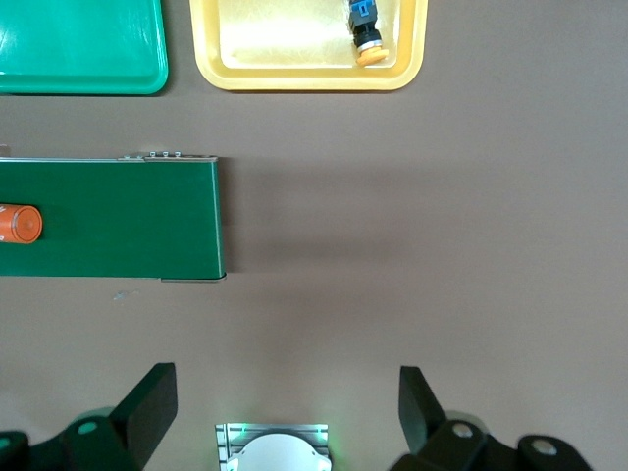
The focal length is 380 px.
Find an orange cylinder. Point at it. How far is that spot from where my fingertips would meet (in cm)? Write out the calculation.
Where the fingertips would meet: at (291, 375), depth ≈ 16.4 cm
Orange cylinder: at (21, 221), depth ≈ 43.8 cm
Ahead = object depth - fingertip depth = 43.8 - 16.4 = 27.4 cm
Right of the fingertips ≈ -33.4 cm
Down from the fingertips ≈ -7.9 cm
Total distance = √(ahead² + right² + down²) = √(27.4² + (-33.4)² + (-7.9)²) = 43.9 cm
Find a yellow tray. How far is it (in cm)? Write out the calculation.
Position in the image: (253, 44)
Edge pixels: (194, 45), (423, 45)
Size in pixels = 423 - 194 = 229 px
True size ≈ 26.5 cm
Distance from the camera = focal length · true size / size in pixels = 380 · 26.5 / 229 = 44.0 cm
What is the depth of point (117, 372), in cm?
62.9
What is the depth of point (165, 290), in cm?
57.5
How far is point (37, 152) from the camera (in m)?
0.504
